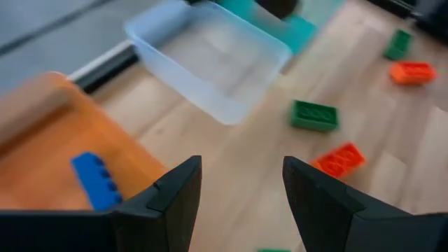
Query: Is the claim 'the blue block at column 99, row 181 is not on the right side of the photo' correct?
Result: yes
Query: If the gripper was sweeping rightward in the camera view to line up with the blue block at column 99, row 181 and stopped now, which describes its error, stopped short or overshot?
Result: overshot
